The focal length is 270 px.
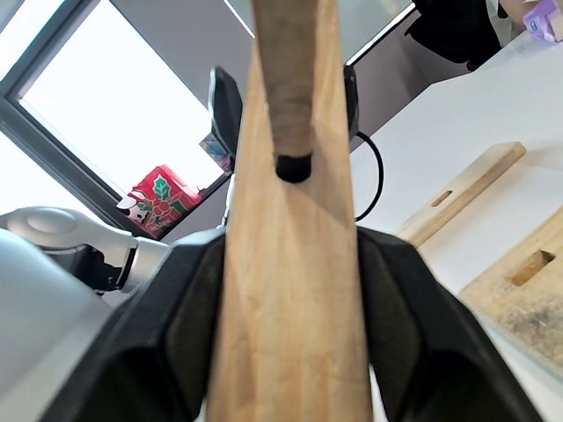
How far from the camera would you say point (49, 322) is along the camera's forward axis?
173 mm

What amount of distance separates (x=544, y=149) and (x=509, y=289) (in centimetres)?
22.1

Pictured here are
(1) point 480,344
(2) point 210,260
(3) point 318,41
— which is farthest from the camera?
(3) point 318,41

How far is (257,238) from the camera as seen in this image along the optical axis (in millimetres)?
82

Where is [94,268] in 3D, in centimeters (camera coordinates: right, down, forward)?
(-19.1, 4.3, 26.9)

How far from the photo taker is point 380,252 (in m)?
0.07

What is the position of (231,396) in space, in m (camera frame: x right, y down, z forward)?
(-0.013, 0.042, 0.066)

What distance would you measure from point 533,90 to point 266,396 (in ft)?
1.94

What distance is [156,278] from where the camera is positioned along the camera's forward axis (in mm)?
64

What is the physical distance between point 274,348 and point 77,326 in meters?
0.18

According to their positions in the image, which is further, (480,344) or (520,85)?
(520,85)

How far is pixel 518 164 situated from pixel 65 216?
1.660 feet

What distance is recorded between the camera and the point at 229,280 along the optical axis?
76 mm

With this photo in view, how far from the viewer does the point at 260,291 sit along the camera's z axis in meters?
0.07

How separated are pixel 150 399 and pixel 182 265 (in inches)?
1.19

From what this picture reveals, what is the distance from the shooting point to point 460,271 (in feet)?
0.88

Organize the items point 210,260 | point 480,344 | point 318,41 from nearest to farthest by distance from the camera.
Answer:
1. point 480,344
2. point 210,260
3. point 318,41

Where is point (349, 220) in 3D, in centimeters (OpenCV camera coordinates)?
(2.0, -0.2, 8.3)

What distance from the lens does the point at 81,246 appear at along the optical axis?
257 millimetres

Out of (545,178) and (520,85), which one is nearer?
(545,178)

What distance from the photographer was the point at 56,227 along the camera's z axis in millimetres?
249

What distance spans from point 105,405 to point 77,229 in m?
0.27

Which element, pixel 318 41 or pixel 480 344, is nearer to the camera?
pixel 480 344
